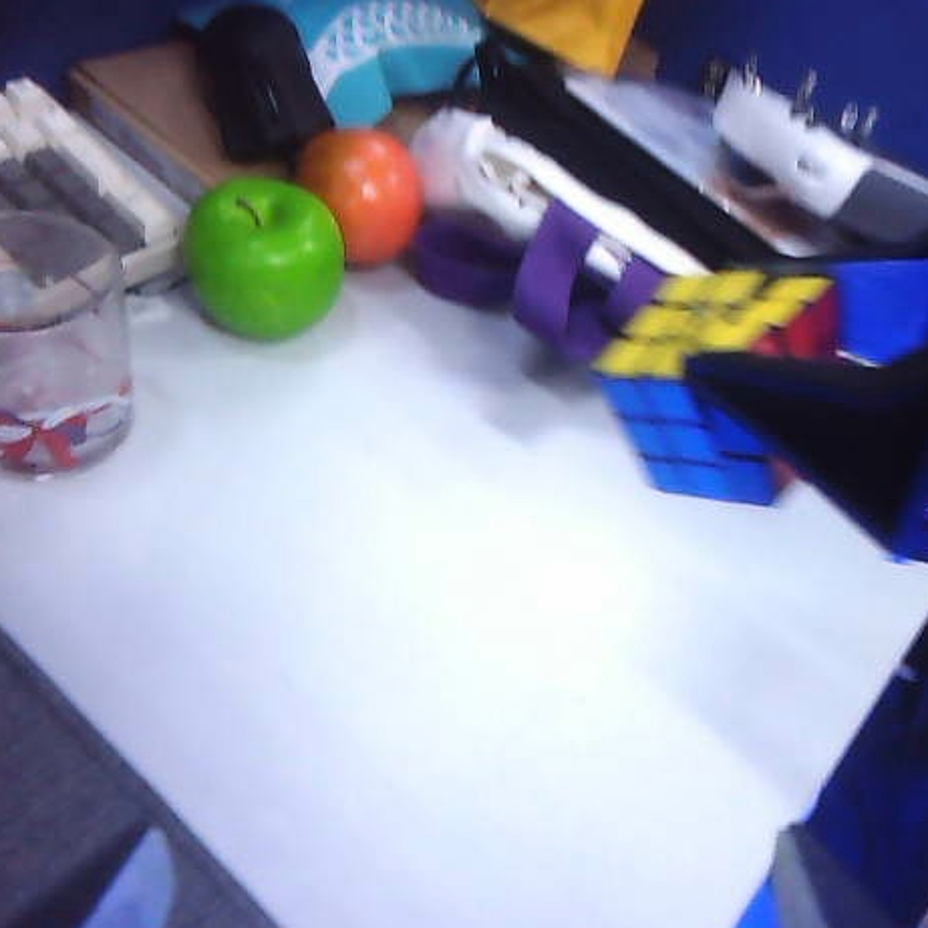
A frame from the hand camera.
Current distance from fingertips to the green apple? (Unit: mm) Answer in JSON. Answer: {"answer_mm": 415}
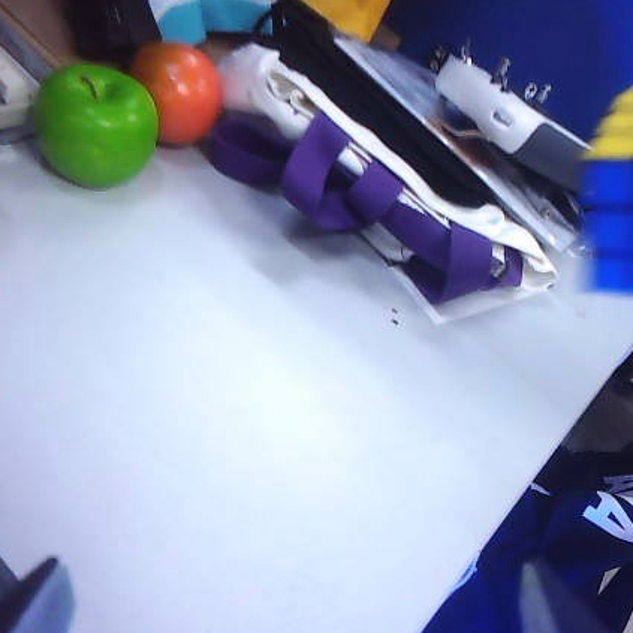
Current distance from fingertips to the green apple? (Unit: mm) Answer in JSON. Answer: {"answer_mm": 415}
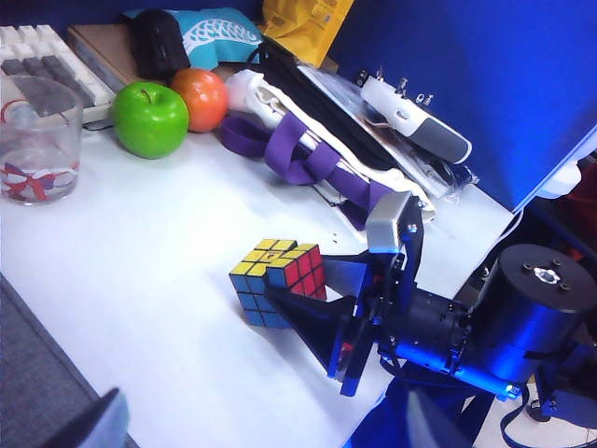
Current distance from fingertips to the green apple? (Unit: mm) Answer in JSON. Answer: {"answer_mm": 415}
